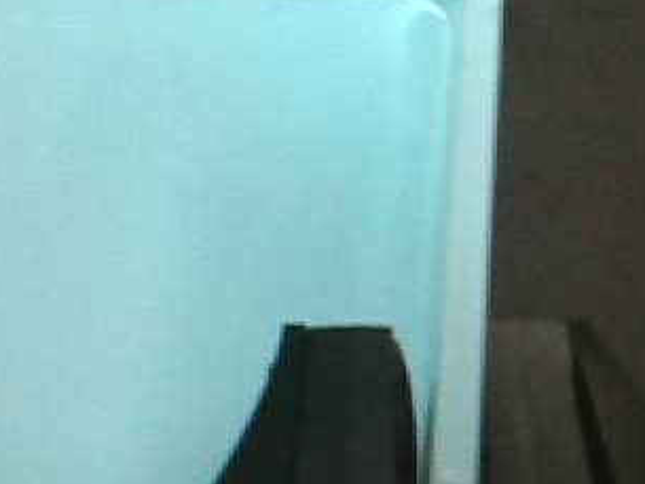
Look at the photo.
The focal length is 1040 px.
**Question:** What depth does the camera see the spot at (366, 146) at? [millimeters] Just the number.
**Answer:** 229

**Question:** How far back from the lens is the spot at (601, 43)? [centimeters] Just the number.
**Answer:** 63.6

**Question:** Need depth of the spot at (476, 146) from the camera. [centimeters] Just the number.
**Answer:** 11.9

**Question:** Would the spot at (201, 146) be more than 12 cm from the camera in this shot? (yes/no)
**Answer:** yes

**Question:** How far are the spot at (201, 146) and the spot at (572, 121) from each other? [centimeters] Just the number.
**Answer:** 43.0

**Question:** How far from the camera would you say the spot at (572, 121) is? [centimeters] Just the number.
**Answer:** 61.6

